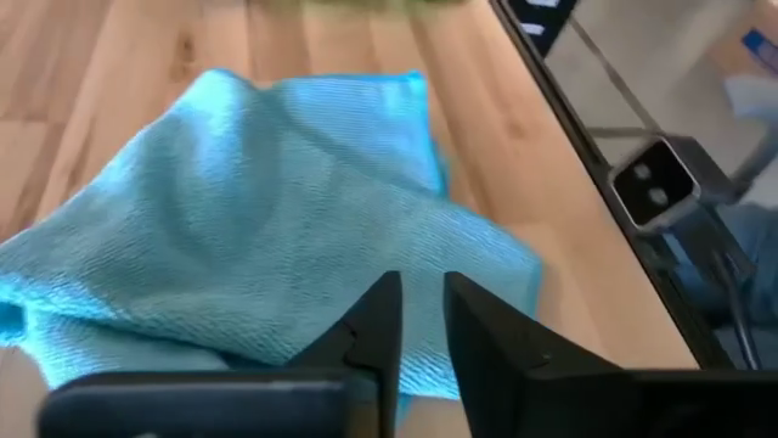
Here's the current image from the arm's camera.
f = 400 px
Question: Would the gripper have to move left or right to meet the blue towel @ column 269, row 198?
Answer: left

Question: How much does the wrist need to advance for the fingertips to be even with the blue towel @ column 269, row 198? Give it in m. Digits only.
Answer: 0.085

